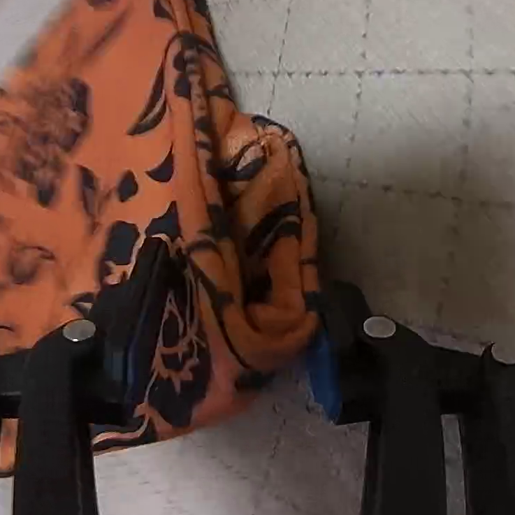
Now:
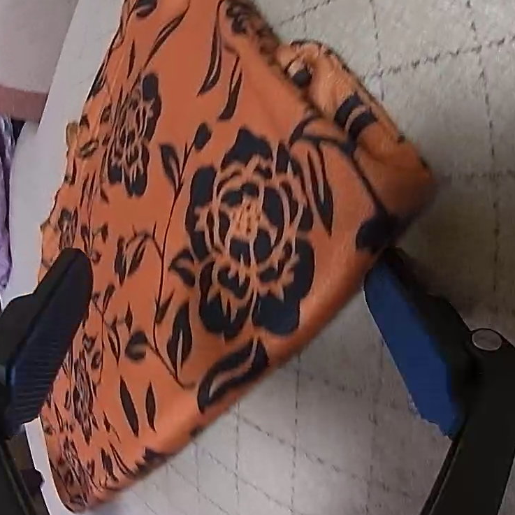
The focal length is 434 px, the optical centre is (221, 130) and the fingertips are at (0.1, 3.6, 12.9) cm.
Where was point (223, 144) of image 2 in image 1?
[151, 208]
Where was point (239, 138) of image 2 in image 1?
[169, 210]
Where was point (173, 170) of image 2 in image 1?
[88, 202]
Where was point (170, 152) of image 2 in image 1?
[88, 179]
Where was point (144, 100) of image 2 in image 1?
[71, 108]
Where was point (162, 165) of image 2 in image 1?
[78, 190]
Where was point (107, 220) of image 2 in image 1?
[4, 211]
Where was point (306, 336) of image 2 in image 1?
[196, 426]
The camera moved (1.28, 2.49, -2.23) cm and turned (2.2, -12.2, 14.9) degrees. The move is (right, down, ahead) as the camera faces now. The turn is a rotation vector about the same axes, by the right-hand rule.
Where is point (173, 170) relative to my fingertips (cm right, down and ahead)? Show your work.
In image 1: (88, 202)
Lens distortion: small
Corrected for the turn = (88, 202) rotated by (-2.2, 12.2, -14.9) degrees = (207, 235)
Disparity in y = 235 − 170 = 65 px
Pixels from centre = 235 − 130 = 105 px
Depth = (focal length × move down − pixels from centre × move ahead) / disparity = (434 × 2.49 − 105 × (-2.23)) / 65 = (1080.66 − (-234.15)) / 65 = 1314.81 / 65 = 20.2 cm
Right of the camera = (x − centre x) × depth / focal length = (173 − 221) × 20.2 / 434 = -2.2 cm
Down from the camera = (y − centre y) × depth / focal length = (170 − 130) × 20.2 / 434 = 1.9 cm
Offset = (right, down, depth) − fingertips = (-2.2, 1.9, 20.2) − (0.1, 3.6, 12.9) = (-2.3, -1.7, 7.3) cm
Between the fingers? no
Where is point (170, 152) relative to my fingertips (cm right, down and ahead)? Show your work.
In image 1: (88, 179)
Lens distortion: small
Corrected for the turn = (88, 179) rotated by (-2.2, 12.2, -14.9) degrees = (201, 214)
Disparity in y = 214 − 152 = 62 px
Pixels from centre = 214 − 130 = 84 px
Depth = (focal length × move down − pixels from centre × move ahead) / disparity = (434 × 2.49 − 84 × (-2.23)) / 62 = (1080.66 − (-187.32)) / 62 = 1267.98 / 62 = 20.5 cm
Right of the camera = (x − centre x) × depth / focal length = (170 − 221) × 20.5 / 434 = -2.4 cm
Down from the camera = (y − centre y) × depth / focal length = (152 − 130) × 20.5 / 434 = 1.0 cm
Offset = (right, down, depth) − fingertips = (-2.4, 1.0, 20.5) − (0.1, 3.6, 12.9) = (-2.5, -2.6, 7.6) cm
Between the fingers? no
